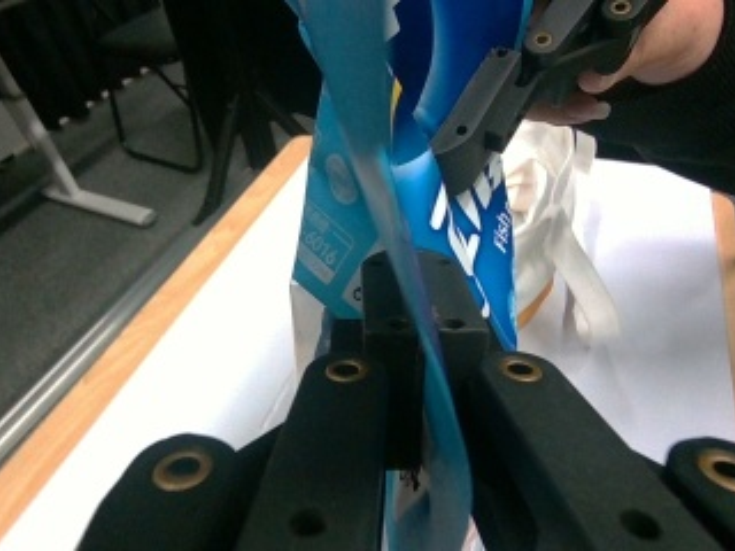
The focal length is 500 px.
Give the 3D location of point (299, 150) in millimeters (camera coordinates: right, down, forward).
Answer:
(-102, -188, 750)

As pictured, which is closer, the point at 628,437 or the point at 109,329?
the point at 628,437

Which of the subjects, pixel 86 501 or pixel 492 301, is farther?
pixel 86 501

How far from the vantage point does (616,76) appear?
0.184 m

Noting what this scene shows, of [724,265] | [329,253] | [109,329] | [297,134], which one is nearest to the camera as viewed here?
[329,253]

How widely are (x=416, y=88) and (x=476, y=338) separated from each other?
96 millimetres

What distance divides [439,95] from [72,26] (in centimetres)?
251.7

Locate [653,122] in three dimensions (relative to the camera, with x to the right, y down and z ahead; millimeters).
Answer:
(133, -71, 234)

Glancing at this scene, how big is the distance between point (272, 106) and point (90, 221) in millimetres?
733

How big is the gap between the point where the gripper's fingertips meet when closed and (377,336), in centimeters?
3.7

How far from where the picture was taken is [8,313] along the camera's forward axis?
1.408 metres

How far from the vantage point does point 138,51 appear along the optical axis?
5.179 feet

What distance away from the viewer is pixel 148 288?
4.694 feet

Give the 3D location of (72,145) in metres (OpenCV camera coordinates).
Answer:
(-1.237, -0.543, 2.054)

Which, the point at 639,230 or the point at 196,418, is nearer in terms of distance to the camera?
the point at 196,418

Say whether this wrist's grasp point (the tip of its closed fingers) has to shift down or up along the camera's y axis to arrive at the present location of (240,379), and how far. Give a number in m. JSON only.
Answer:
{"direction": "down", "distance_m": 0.088}

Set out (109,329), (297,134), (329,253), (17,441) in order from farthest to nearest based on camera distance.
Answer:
1. (297,134)
2. (109,329)
3. (17,441)
4. (329,253)

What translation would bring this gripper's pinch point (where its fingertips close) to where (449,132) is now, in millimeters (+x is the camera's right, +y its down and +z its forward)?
(17, -50, 34)

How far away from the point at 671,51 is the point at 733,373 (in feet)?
1.129

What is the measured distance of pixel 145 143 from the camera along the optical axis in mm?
2005

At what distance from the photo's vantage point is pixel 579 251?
1.267ft

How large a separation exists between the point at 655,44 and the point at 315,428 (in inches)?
7.79

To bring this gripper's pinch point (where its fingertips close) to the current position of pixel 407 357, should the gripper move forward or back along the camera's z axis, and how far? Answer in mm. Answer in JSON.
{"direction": "back", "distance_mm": 37}

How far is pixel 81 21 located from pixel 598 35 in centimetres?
256.5

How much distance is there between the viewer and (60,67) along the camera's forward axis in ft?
6.855

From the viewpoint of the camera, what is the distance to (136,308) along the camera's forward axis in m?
1.369

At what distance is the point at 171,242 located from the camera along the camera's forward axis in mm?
1568
